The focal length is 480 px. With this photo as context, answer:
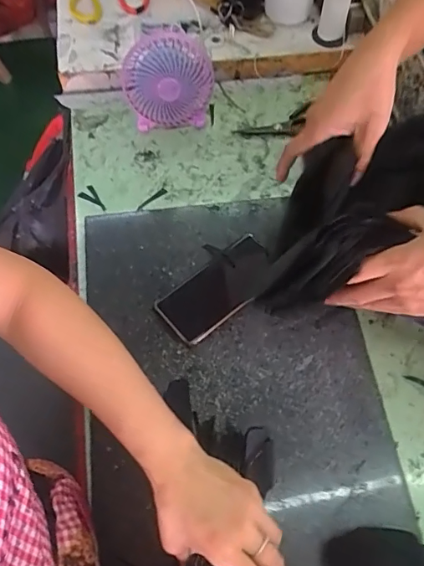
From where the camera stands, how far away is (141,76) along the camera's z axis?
0.72 m

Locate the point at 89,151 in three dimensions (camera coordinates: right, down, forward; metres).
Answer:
(-0.192, -0.203, 0.766)

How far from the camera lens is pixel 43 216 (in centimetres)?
83.7

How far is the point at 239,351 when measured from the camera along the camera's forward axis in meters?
0.57

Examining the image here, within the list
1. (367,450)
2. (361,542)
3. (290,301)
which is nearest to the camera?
(290,301)

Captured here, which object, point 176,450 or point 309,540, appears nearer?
point 176,450

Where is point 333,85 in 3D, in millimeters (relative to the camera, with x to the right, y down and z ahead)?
(147, -236, 589)

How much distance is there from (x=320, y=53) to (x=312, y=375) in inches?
22.65

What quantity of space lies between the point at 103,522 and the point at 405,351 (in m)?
0.41

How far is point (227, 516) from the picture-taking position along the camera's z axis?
367mm

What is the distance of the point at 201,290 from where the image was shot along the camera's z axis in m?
0.61

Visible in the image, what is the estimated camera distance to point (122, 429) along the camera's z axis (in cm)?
39.6

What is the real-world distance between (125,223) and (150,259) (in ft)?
0.25

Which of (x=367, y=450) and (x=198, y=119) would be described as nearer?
(x=367, y=450)

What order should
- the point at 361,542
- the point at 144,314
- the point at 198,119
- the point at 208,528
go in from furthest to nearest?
the point at 198,119 → the point at 144,314 → the point at 361,542 → the point at 208,528

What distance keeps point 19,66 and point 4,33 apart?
210 mm

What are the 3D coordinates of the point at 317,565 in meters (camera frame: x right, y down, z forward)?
(0.107, 0.286, 0.465)

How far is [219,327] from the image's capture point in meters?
0.59

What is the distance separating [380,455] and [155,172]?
0.51 m

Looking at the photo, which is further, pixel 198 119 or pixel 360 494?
pixel 198 119

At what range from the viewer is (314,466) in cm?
51.1

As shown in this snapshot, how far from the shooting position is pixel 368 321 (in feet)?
2.06

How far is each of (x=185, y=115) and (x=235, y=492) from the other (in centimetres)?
56.3
